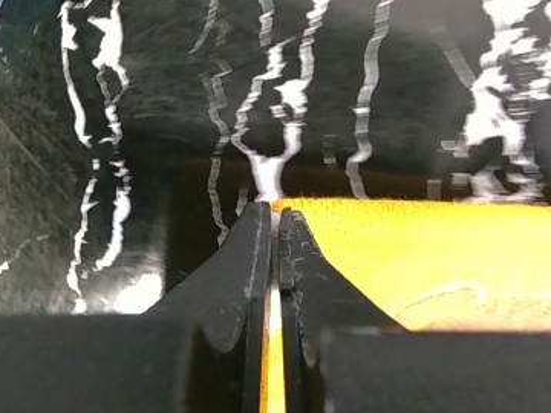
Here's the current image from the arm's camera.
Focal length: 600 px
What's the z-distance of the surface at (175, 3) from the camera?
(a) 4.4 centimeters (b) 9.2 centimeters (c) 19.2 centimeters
(c)

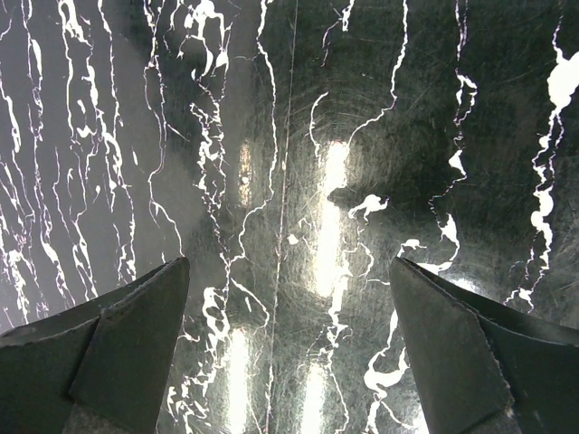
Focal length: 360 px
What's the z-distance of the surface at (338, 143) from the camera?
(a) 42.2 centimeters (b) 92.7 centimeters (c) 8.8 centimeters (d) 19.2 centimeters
(d)

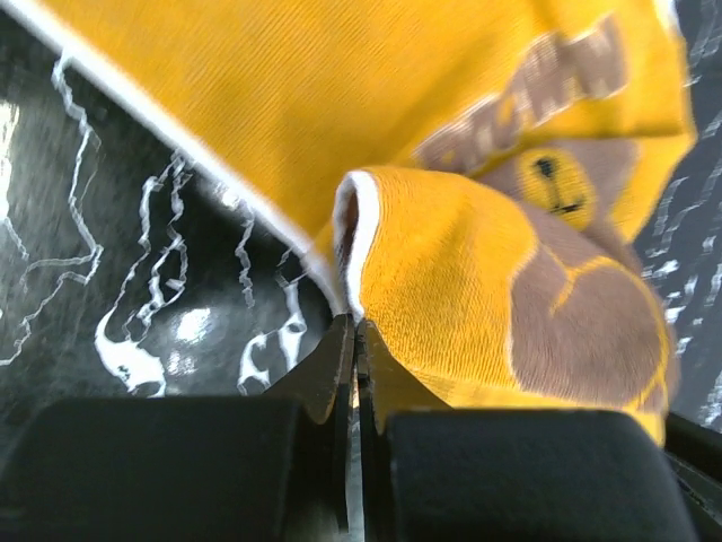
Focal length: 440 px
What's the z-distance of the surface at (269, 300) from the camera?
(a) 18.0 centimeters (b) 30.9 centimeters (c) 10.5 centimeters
(a)

